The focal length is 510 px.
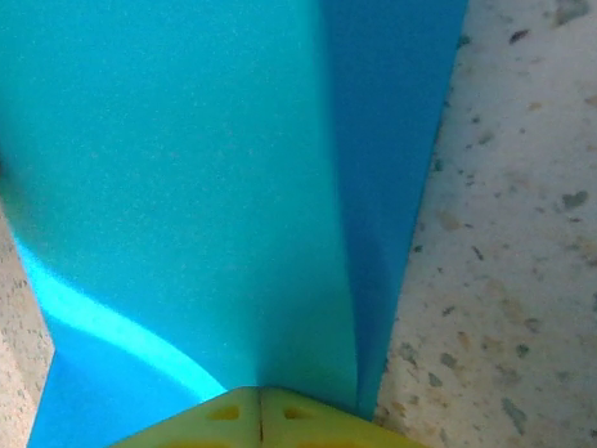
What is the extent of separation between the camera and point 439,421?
0.072 meters

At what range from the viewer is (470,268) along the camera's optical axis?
66 mm

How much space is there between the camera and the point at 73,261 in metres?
0.125

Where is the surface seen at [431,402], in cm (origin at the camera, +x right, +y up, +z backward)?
(1.9, -2.5, -7.3)

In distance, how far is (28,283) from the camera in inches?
6.47

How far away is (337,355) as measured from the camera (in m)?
0.081

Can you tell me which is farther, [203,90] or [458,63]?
[203,90]

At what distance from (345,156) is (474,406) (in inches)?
1.50

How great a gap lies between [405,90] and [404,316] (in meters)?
0.031

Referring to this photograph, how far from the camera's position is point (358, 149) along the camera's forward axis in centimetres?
7.2

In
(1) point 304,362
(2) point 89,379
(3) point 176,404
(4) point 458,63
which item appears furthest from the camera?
(2) point 89,379

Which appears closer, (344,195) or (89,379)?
(344,195)

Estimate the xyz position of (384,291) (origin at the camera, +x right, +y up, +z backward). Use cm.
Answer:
(1.2, -1.0, -7.5)

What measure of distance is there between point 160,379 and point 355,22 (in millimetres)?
87

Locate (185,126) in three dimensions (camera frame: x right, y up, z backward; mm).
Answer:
(-21, 18, -91)

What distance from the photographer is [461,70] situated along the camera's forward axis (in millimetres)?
63

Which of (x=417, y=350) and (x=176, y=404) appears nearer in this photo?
(x=417, y=350)

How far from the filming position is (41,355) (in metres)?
0.166

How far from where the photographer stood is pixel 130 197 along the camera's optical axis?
10.5cm

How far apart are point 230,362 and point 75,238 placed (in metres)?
0.055

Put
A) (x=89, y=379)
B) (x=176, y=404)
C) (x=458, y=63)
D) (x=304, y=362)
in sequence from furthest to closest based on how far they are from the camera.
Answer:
(x=89, y=379) → (x=176, y=404) → (x=304, y=362) → (x=458, y=63)

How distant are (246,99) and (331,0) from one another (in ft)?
0.068
